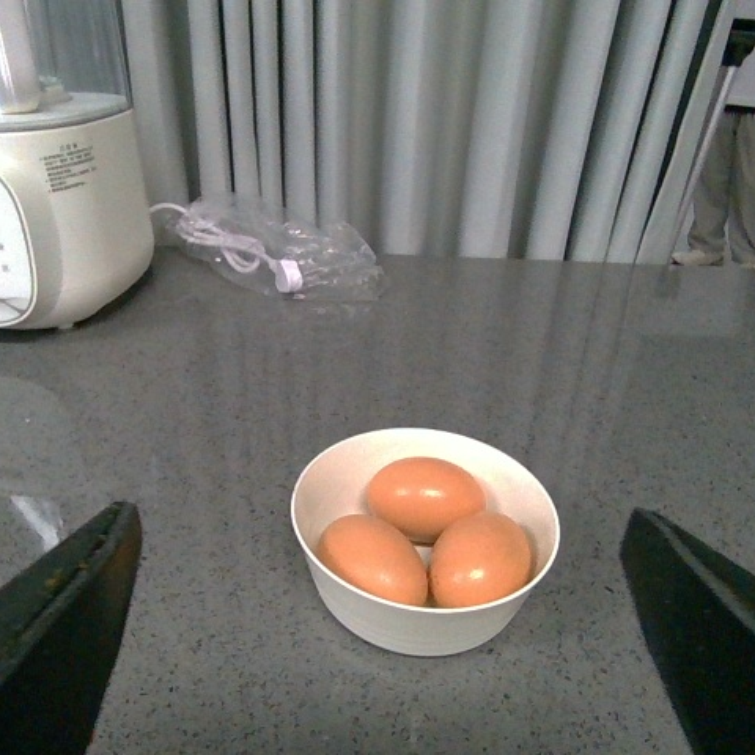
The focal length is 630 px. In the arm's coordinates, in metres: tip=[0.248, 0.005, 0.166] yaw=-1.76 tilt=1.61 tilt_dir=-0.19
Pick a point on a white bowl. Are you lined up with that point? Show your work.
White bowl: pixel (420, 620)
Going straight down, the gripper lands: below the image
Gap right in the image ≈ 0.027 m
Gap up in the image ≈ 0.094 m
Image right, in the arm's axes = (cos(yaw), sin(yaw)) = (cos(-1.76), sin(-1.76)) = (-0.188, -0.982)
Image up, in the arm's axes = (-sin(yaw), cos(yaw)) = (0.982, -0.188)
Move = gap right × image right + gap up × image up = 0.027 × (-0.188, -0.982) + 0.094 × (0.982, -0.188) = (0.087, -0.044) m
Target = tip + move = (0.248, 0.005) + (0.087, -0.044) = (0.335, -0.039) m
Distance to move = √(0.087² + (-0.044)²) = 0.097 m
Lined up (within 0.02 m)? 0.097 ≥ 0.02, so no
